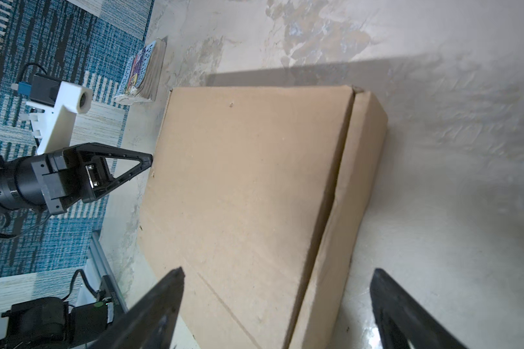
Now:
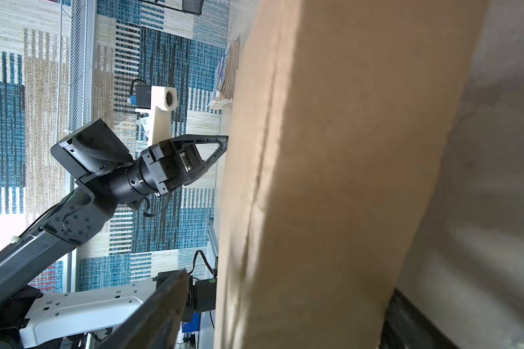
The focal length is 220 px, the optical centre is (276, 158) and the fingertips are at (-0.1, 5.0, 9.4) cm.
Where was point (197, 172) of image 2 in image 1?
[105, 189]
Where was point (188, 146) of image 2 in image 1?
[98, 158]
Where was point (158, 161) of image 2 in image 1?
[57, 172]
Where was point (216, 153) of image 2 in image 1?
[134, 170]
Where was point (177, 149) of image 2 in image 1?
[84, 160]
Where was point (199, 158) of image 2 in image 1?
[107, 171]
